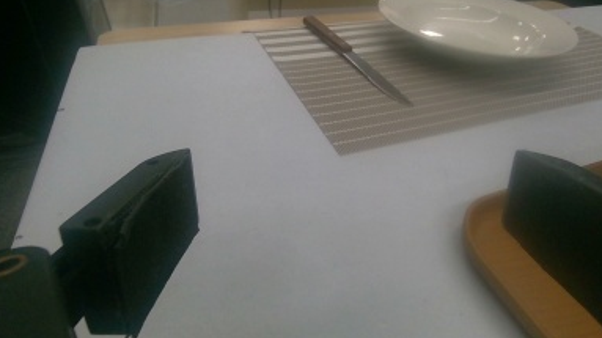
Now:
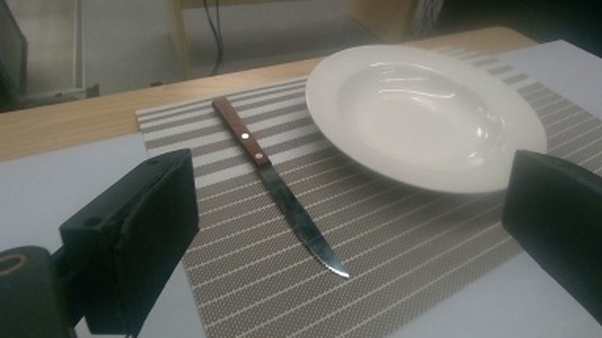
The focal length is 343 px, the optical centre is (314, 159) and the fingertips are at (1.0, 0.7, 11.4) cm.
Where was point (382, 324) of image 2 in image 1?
[439, 128]
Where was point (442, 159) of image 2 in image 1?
[488, 51]
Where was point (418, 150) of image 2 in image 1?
[469, 47]
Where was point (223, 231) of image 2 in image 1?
[318, 79]
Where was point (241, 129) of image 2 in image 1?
[327, 31]
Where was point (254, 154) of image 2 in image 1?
[339, 43]
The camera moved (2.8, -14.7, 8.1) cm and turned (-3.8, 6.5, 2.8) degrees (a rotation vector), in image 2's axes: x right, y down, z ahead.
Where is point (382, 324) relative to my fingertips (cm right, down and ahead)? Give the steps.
In image 1: (439, 128)
Lens distortion: small
Without the rotation = (439, 128) rotated by (3.8, -6.5, -2.8) degrees = (395, 101)
Shift in y = 101 - 324 = -223 px
Pixels from centre = 101 - 159 = -58 px
Depth = (focal length * move down - pixels from centre * move ahead) / shift = (343 * (-14.7) - (-58) * 8.1) / (-223) = (-5042.1 - (-469.8)) / (-223) = -4572.3 / (-223) = 20.5 cm
Right of the camera = (x - centre x) * depth / focal length = (382 - 314) * 20.5 / 343 = 4.1 cm
Down from the camera = (y - centre y) * depth / focal length = (324 - 159) * 20.5 / 343 = 9.9 cm
Offset = (right, down, depth) - fingertips = (4.1, 9.9, 20.5) - (1.0, 0.7, 11.4) = (3.1, 9.2, 9.1) cm
Would the fingertips close on that exact spot? no
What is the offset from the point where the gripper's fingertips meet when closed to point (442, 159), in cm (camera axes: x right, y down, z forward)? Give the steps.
In image 1: (488, 51)
Lens distortion: small
Without the rotation = (488, 51) rotated by (3.8, -6.5, -2.8) degrees = (439, 24)
Shift in y = 24 - 159 = -135 px
Pixels from centre = 24 - 159 = -135 px
Depth = (focal length * move down - pixels from centre * move ahead) / shift = (343 * (-14.7) - (-135) * 8.1) / (-135) = (-5042.1 - (-1093.5)) / (-135) = -3948.6 / (-135) = 29.2 cm
Right of the camera = (x - centre x) * depth / focal length = (442 - 314) * 29.2 / 343 = 10.9 cm
Down from the camera = (y - centre y) * depth / focal length = (159 - 159) * 29.2 / 343 = 0.0 cm
Offset = (right, down, depth) - fingertips = (10.9, 0.0, 29.2) - (1.0, 0.7, 11.4) = (9.9, -0.7, 17.8) cm
Would the fingertips close on that exact spot? no
